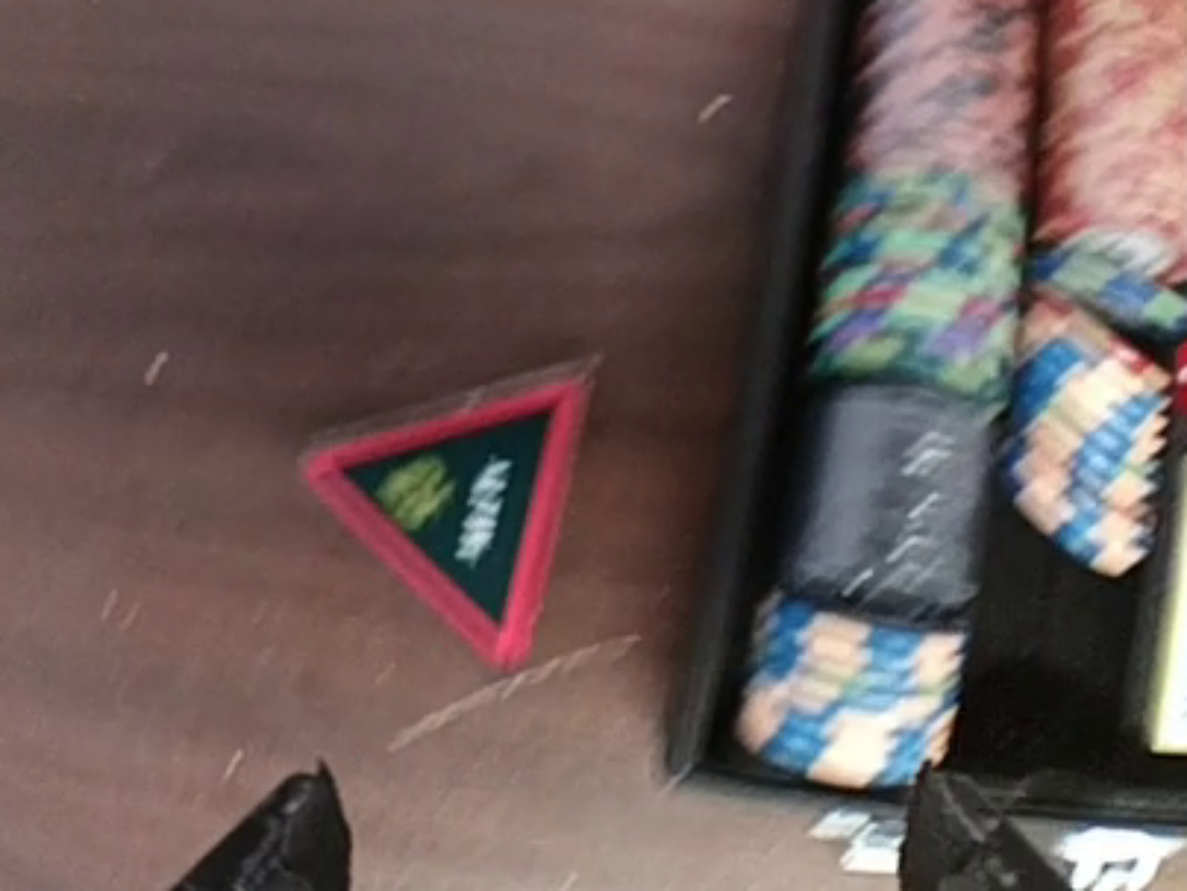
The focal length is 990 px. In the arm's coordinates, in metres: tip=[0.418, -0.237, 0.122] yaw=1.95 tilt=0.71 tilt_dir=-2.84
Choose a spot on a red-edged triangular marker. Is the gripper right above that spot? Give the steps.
Red-edged triangular marker: at (451, 489)
Going straight down, the gripper lands at: (589, 717)
Offset right in the image ~ -0.029 m
Offset up in the image ~ 0.048 m
Image right, in the arm's axes = (cos(yaw), sin(yaw)) = (cos(1.95), sin(1.95)) = (-0.370, 0.929)
Image up, in the arm's axes = (-sin(yaw), cos(yaw)) = (-0.929, -0.370)
Move = offset right * image right + offset up * image up = -0.029 * (-0.370, 0.929) + 0.048 * (-0.929, -0.370) = (-0.034, -0.045) m
New position = tip + move = (0.418, -0.237) + (-0.034, -0.045) = (0.384, -0.282) m
Length of the move = sqrt((-0.034)**2 + (-0.045)**2) = 0.056 m
Lined up (within 0.02 m)? 0.056 >= 0.02, so no
